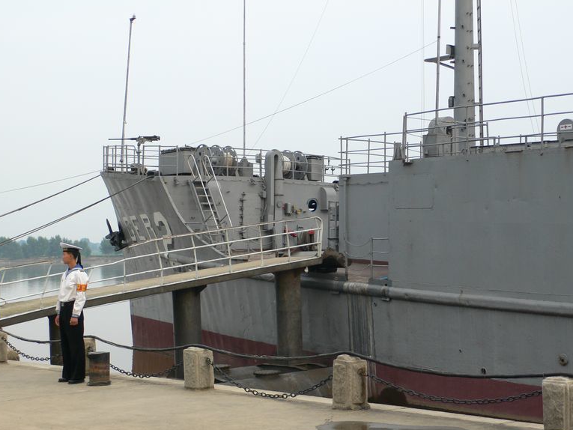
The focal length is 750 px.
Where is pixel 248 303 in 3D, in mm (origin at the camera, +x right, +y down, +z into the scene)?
(-865, 1993, 16981)

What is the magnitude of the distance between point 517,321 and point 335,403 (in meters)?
4.54

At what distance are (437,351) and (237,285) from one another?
6.01m

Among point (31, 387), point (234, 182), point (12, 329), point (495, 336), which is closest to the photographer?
point (31, 387)

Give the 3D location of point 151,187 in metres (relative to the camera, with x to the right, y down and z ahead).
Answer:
(-3.48, -0.71, 19.42)

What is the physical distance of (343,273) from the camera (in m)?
15.6

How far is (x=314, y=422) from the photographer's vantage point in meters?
7.43

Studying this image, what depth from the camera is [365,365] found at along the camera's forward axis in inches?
314

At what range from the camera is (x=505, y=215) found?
38.6 ft

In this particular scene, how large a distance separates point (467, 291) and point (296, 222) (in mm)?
8979

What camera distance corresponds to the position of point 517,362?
37.3ft

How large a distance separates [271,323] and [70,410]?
840 cm

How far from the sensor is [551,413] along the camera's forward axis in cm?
663

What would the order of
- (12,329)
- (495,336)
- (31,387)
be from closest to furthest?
1. (31,387)
2. (495,336)
3. (12,329)

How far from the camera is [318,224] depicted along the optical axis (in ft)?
49.7

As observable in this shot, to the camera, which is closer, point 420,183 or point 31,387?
point 31,387

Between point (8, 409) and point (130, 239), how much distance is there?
1370cm

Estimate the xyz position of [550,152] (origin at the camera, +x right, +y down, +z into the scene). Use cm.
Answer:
(393, -93, 1114)

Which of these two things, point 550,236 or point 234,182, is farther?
point 234,182

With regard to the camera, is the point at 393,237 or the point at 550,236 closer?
the point at 550,236

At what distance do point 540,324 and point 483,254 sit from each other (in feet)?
4.86

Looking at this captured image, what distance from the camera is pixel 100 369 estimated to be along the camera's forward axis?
9.72 meters

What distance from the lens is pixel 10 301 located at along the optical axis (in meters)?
14.3
